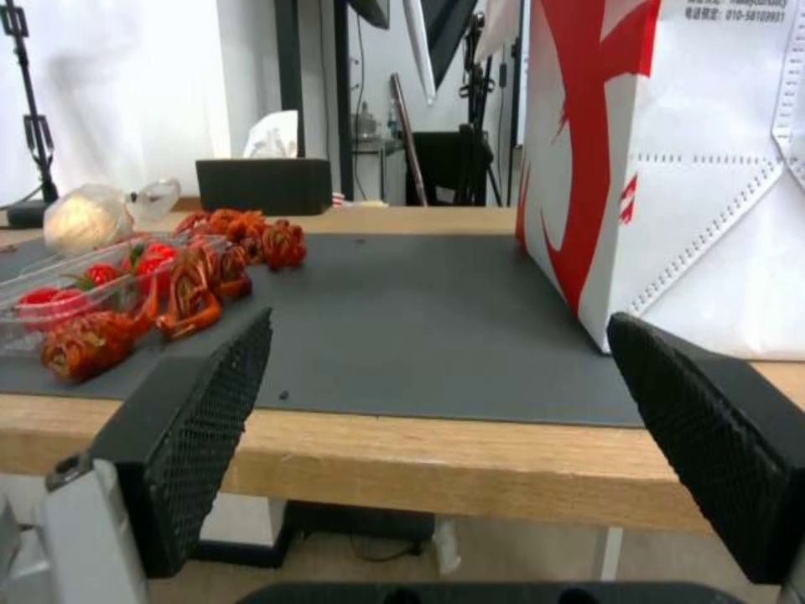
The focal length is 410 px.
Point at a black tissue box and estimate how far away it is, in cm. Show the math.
Pixel: (281, 187)
Edges: (199, 186), (331, 186)
Apparent size = 331 - 199 = 132 px
Real size ≈ 24.1 cm
Depth = focal length · real size / apparent size = 410 · 24.1 / 132 = 74.9 cm
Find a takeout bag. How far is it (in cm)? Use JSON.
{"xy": [661, 208], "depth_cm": 24.4}
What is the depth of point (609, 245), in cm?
25.9
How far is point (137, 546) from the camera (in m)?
0.07
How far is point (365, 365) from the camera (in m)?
0.27
